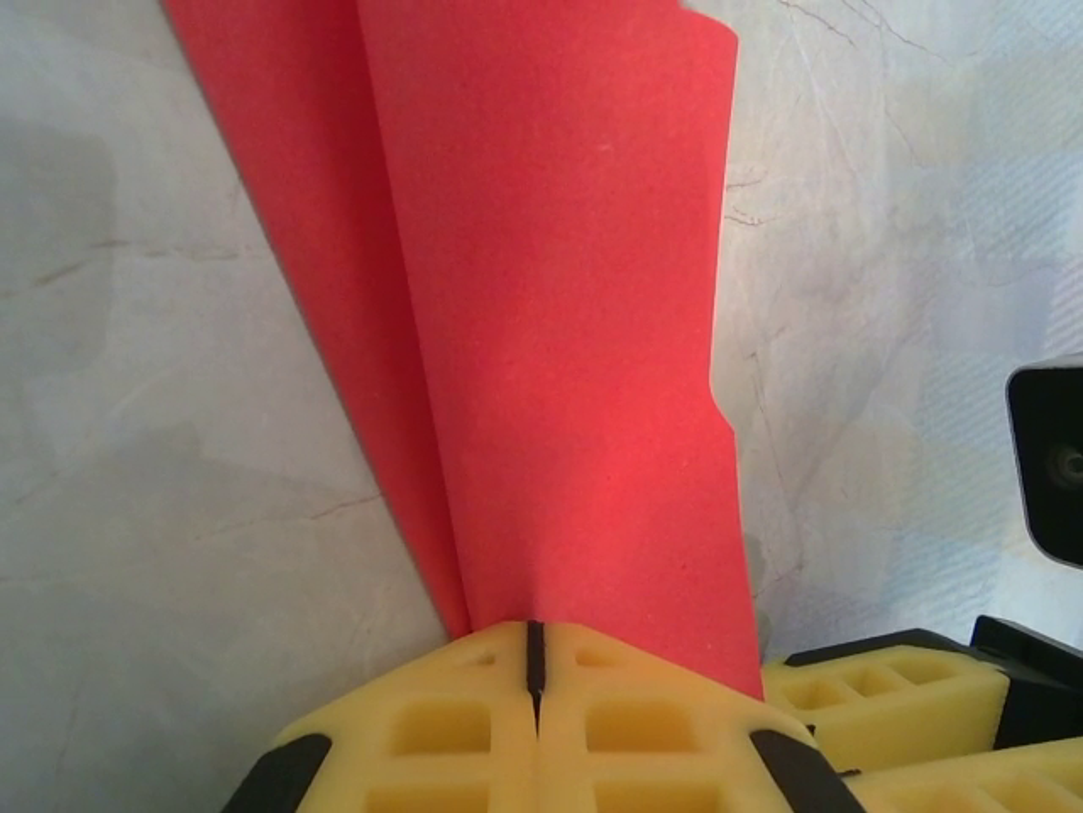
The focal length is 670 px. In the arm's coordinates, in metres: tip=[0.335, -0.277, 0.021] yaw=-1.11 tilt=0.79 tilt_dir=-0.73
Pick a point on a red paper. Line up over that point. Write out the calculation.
Red paper: pixel (554, 136)
Where the gripper would land: (519, 649)
Offset right in the picture ~ 0.004 m
Offset up in the picture ~ 0.069 m
Picture right, in the arm's axes = (cos(yaw), sin(yaw)) = (cos(-1.11), sin(-1.11)) = (0.445, -0.896)
Picture up, in the arm's axes = (-sin(yaw), cos(yaw)) = (0.896, 0.445)
Move = offset right * picture right + offset up * picture up = 0.004 * (0.445, -0.896) + 0.069 * (0.896, 0.445) = (0.064, 0.027) m
Target = tip + move = (0.335, -0.277) + (0.064, 0.027) = (0.399, -0.250) m
Distance to move = sqrt(0.064**2 + 0.027**2) = 0.069 m
Lined up already (within 0.02 m)? 0.069 >= 0.02, so no
